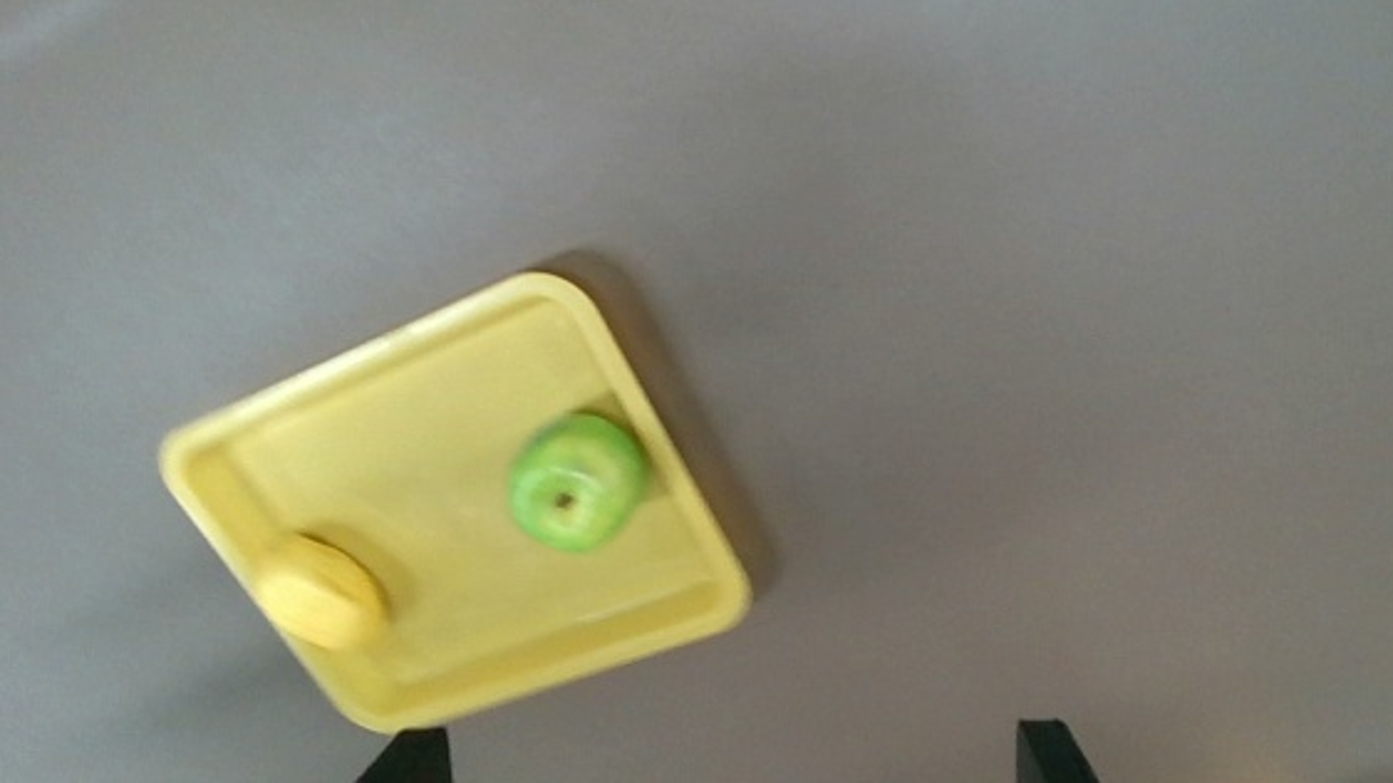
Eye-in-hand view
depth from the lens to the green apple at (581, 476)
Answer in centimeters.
Estimated at 55.7 cm.

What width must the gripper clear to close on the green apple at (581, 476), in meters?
That'd be about 0.073 m.

